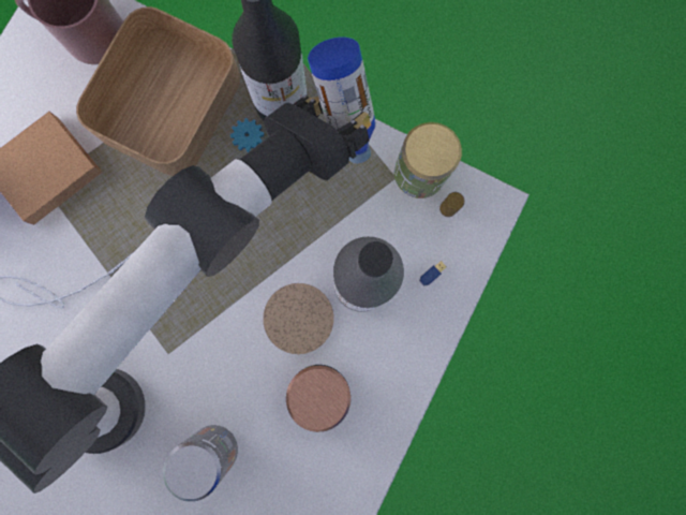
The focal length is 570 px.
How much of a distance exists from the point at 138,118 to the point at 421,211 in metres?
0.425

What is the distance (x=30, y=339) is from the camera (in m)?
0.785

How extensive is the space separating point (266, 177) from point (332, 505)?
0.445 m

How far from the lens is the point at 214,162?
818mm

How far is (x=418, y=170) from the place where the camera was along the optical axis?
70.6 centimetres

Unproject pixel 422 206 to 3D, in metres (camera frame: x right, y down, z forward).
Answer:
(0.113, -0.072, 0.813)

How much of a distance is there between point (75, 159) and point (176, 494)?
0.460 metres

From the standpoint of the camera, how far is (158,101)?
82.5 cm

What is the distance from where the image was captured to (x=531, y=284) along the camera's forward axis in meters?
1.589

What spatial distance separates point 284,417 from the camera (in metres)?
0.776

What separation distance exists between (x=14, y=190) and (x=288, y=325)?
41.5cm

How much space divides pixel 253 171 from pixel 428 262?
303 mm

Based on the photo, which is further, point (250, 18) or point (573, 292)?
point (573, 292)

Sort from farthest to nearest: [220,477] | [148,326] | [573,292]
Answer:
[573,292]
[220,477]
[148,326]

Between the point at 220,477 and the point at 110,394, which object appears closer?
the point at 220,477

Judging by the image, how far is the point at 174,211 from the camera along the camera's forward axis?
0.582 metres

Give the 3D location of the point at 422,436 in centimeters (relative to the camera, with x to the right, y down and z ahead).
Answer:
(21.4, 47.7, 153.7)

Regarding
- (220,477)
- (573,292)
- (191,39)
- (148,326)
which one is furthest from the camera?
(573,292)

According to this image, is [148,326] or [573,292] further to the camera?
[573,292]

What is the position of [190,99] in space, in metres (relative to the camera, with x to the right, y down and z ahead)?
(-0.219, -0.227, 0.826)

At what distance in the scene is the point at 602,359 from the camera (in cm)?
156.6

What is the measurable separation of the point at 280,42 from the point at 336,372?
0.409 m

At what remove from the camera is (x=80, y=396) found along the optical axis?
1.757ft
